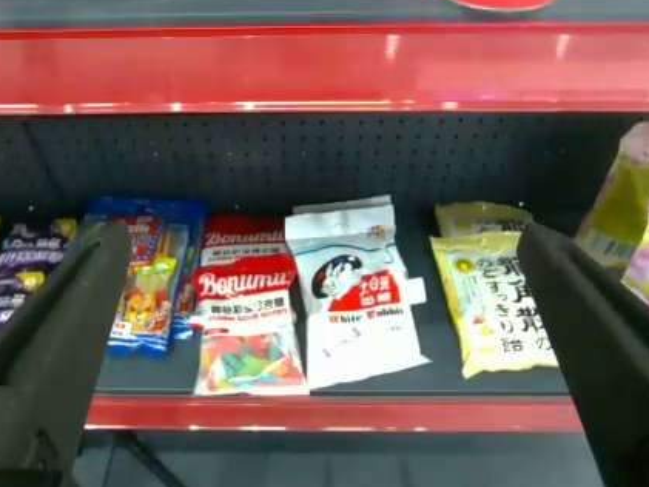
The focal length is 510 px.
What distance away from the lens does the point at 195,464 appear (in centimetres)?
87.9

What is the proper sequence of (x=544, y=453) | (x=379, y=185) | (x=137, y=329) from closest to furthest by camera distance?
1. (x=137, y=329)
2. (x=379, y=185)
3. (x=544, y=453)

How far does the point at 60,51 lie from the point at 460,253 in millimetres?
535

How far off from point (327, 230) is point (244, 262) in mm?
113

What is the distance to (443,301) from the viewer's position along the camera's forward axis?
646mm

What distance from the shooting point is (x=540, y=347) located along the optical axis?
598 millimetres

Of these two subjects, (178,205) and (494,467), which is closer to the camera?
(178,205)

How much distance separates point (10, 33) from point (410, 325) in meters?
0.484

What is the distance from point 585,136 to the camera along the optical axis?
26.84 inches

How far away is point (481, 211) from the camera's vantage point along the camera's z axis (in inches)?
29.01

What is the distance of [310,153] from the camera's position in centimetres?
68.2

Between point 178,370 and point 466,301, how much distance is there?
0.350 metres

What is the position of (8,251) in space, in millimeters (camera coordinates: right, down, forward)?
(-436, 12, 667)

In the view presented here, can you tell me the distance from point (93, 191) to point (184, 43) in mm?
539

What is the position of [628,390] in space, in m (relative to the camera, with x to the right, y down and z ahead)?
(0.050, 0.025, 0.088)

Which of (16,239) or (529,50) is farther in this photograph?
(16,239)

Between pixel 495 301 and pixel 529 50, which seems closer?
pixel 529 50

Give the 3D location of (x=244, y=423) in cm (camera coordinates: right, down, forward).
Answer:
(-9.1, 20.4, 56.4)

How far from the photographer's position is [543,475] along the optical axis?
90.2cm

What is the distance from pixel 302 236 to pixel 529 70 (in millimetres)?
416

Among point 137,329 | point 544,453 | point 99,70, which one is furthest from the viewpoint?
point 544,453

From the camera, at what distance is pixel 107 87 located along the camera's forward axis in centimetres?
24.8

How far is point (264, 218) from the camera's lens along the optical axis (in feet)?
2.404
